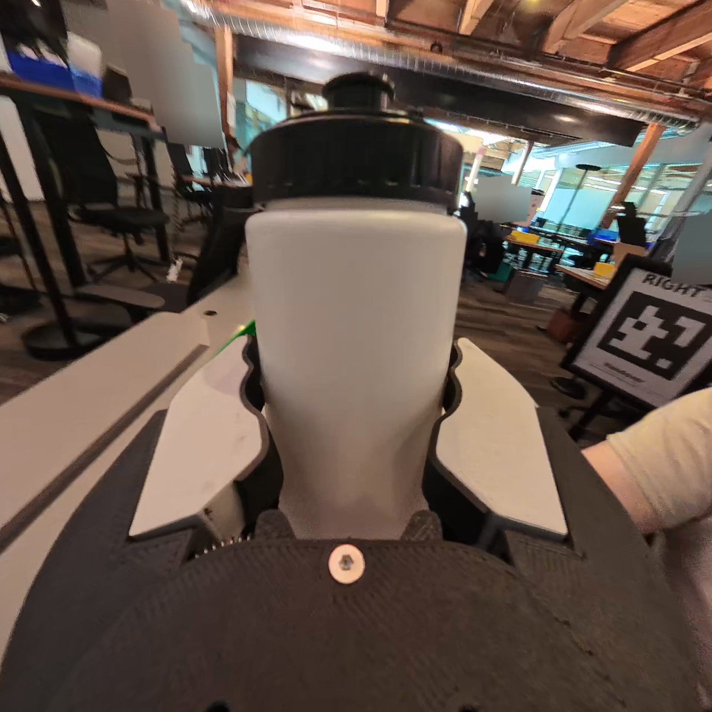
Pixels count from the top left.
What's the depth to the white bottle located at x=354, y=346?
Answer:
3.4in
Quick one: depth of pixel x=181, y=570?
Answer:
1.9in
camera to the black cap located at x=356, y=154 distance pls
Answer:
2.8in
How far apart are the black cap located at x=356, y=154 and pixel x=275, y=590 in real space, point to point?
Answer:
3.5in
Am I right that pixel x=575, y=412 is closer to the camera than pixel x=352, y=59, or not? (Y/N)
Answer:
Y
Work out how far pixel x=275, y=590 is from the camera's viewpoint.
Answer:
1.8in
